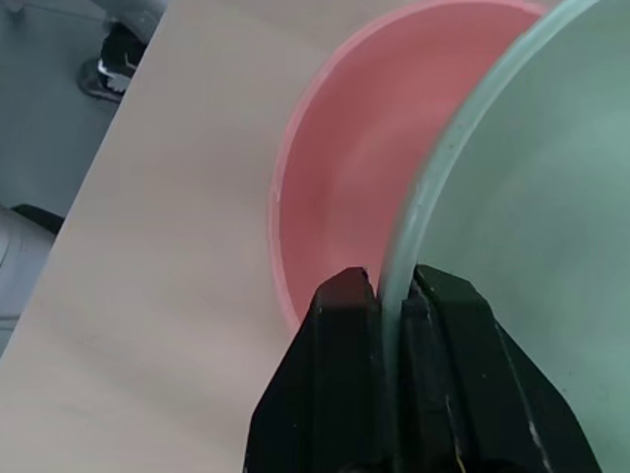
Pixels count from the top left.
Input: Tell me if pixel [590, 168] is nearer to the camera than 8 cm. (Y/N)
Output: N
Input: How far is pixel [80, 95] from where the picture was taken (cm)? Digits only.
Output: 85.5
Input: Pick the farther one: pixel [51, 329] or pixel [624, 427].
Output: pixel [51, 329]
Input: How far is pixel [117, 364] from me, looking through this camera (cm)? Digits only.
Output: 19.0
